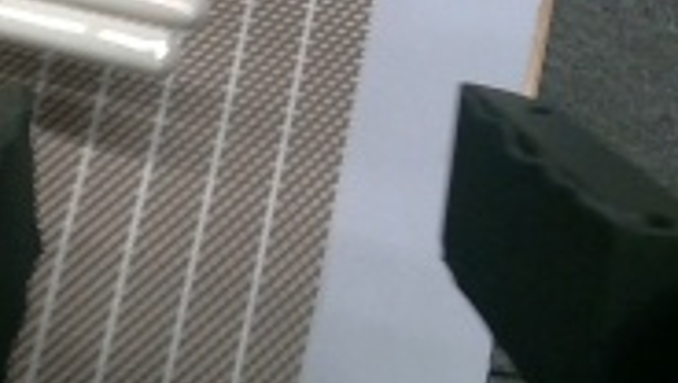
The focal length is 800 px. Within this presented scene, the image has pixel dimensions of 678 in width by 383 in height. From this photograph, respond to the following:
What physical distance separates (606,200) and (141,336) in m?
0.100

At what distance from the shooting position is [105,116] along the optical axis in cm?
15.6

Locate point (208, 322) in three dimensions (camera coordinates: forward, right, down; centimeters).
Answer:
(15.7, -2.6, 2.5)

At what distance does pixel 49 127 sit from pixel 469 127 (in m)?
0.091

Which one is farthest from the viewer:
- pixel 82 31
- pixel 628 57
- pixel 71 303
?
pixel 628 57

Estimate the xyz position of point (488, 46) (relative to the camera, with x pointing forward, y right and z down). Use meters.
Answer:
(0.175, 0.030, -0.031)

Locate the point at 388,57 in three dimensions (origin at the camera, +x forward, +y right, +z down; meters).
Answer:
(0.170, 0.010, -0.028)

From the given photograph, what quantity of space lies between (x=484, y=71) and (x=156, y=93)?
0.223ft

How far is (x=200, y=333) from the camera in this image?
157 millimetres

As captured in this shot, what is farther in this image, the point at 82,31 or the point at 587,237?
the point at 82,31

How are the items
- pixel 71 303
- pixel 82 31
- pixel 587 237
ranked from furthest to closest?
pixel 71 303 → pixel 82 31 → pixel 587 237

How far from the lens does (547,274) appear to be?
0.086 meters

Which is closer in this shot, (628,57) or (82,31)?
(82,31)

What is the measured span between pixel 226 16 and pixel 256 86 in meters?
0.016

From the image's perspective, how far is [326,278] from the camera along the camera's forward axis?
0.163m

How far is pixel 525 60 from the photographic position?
0.176m

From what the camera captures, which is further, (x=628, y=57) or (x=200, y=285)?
(x=628, y=57)

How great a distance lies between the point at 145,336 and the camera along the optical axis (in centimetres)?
15.4

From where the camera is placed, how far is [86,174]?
0.154 m

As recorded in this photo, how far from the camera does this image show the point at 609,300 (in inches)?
3.06

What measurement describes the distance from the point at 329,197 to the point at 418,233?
0.019m

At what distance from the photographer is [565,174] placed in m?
0.084
